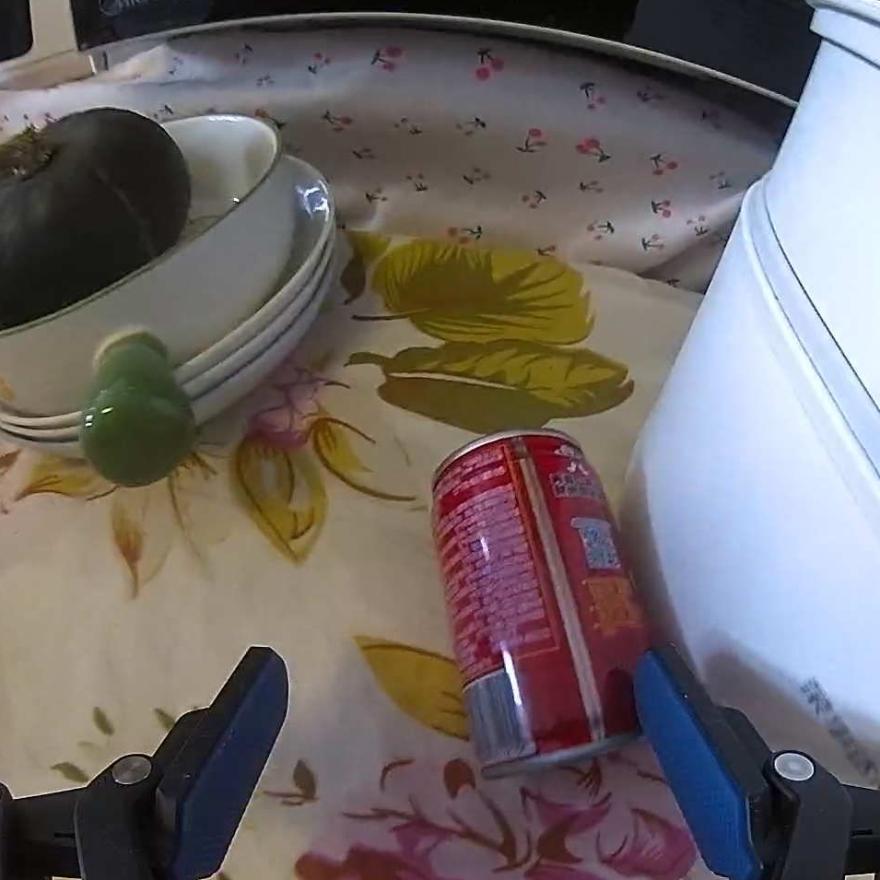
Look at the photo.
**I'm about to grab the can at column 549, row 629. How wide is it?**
45 mm.

